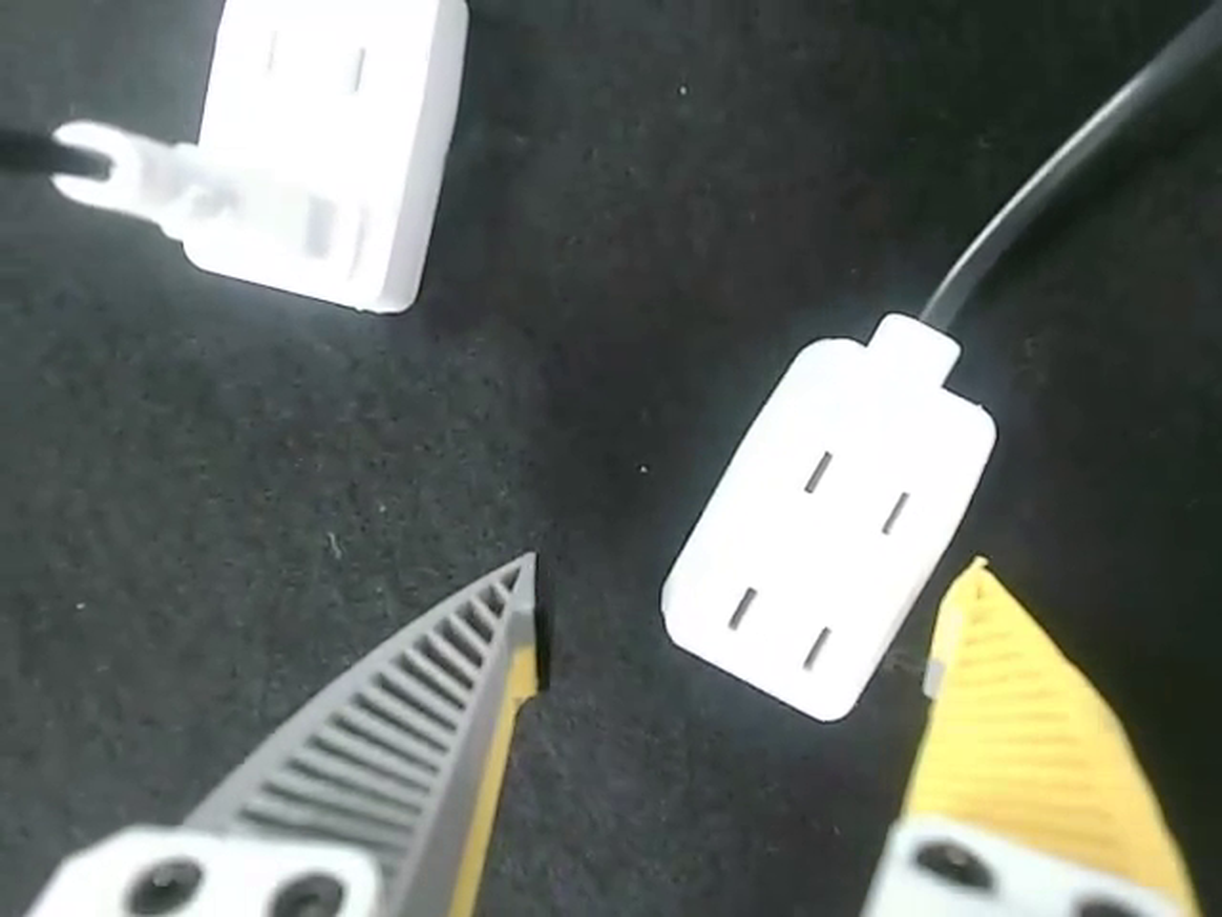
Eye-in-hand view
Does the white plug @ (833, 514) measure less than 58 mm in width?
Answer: yes
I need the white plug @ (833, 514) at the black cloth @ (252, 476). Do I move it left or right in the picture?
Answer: left
